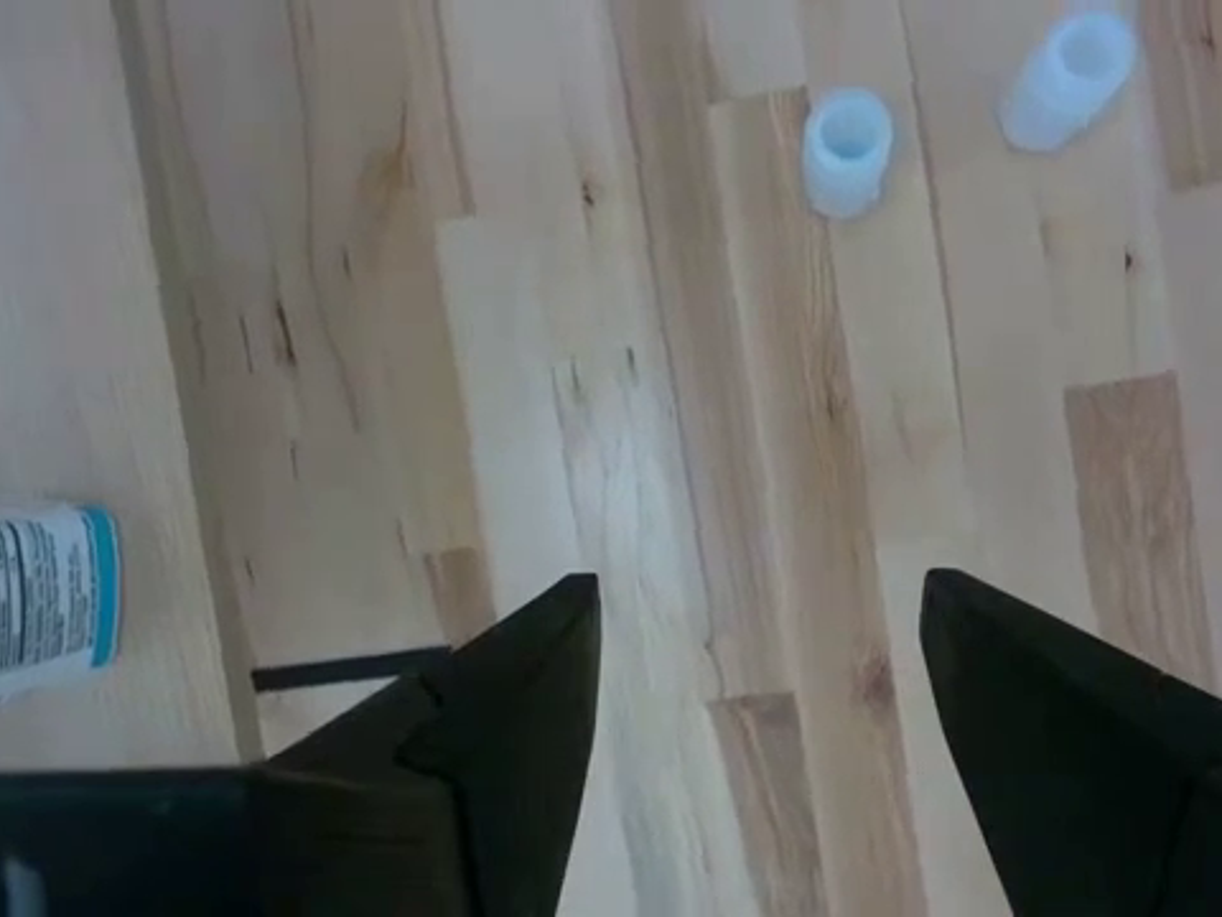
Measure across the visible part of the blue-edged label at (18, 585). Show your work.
True size ≈ 4.5 cm
Endpoints: (12, 516), (27, 686)
Size in pixels = √((27 - 12)² + (686 - 516)²) = 171 px
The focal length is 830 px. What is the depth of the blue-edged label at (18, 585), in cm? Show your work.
Distance from the camera = focal length · true size / size in pixels = 830 · 4.5 / 171 = 21.8 cm
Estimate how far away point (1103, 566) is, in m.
0.353
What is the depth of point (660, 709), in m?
0.378
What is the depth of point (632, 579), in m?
0.376
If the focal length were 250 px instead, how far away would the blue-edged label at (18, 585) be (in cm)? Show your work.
Distance from the camera = focal length · true size / size in pixels = 250 · 4.5 / 171 = 6.6 cm
